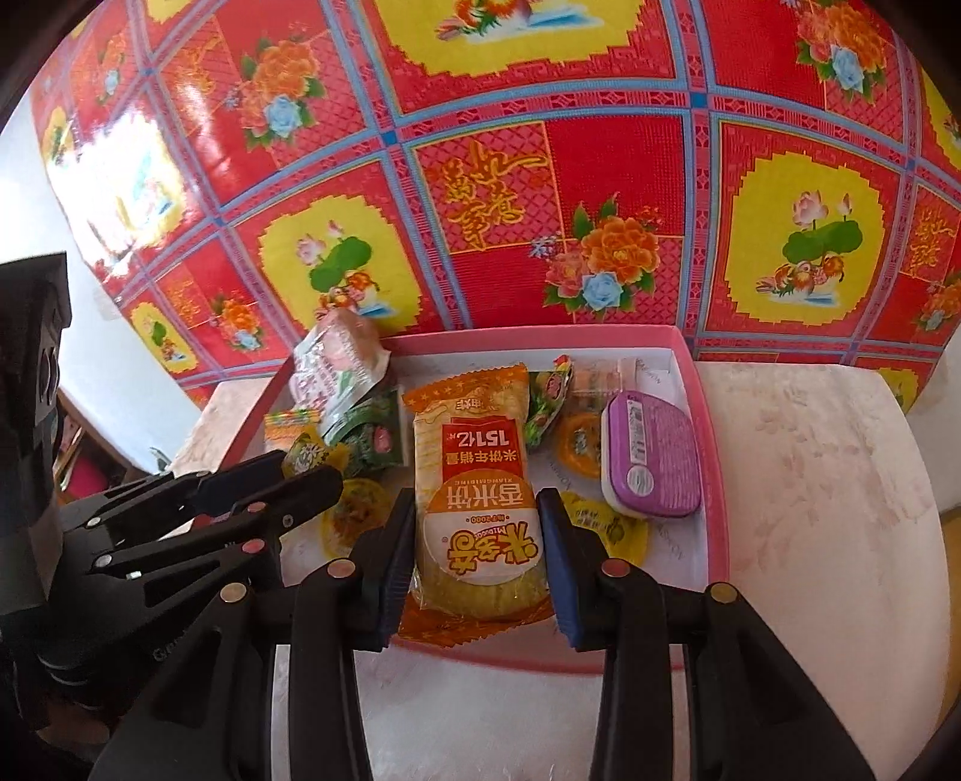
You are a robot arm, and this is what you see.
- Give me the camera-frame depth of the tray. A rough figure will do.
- The tray sits 135 mm from the camera.
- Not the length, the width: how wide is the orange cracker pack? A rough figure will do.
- The physical width of the orange cracker pack comes out to 35 mm.
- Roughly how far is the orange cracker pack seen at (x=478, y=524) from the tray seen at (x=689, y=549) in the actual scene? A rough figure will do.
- The distance of the orange cracker pack seen at (x=478, y=524) from the tray seen at (x=689, y=549) is about 102 mm.
